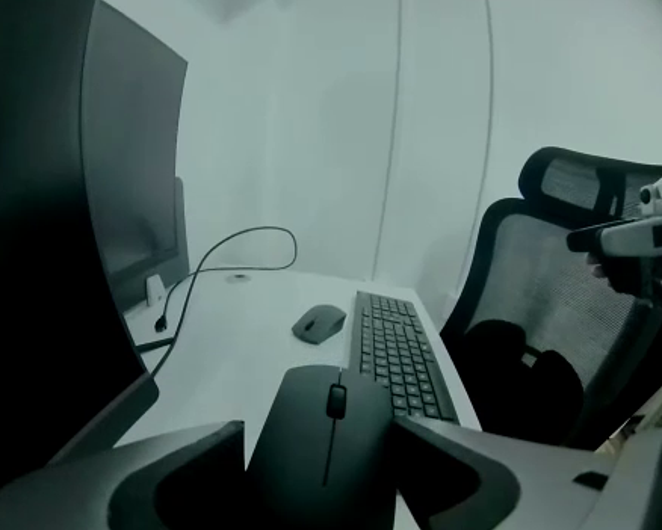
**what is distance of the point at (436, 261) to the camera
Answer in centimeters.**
Roughly 74.0 cm from the viewpoint.

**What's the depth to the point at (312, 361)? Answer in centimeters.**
Estimated at 29.6 cm.

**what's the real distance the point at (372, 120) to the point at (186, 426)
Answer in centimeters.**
roughly 82.5 cm

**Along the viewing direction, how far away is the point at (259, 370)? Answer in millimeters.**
I'd say 262 mm.

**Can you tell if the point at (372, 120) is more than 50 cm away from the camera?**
yes

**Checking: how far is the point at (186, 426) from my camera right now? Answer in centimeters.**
The depth is 16.3 cm.

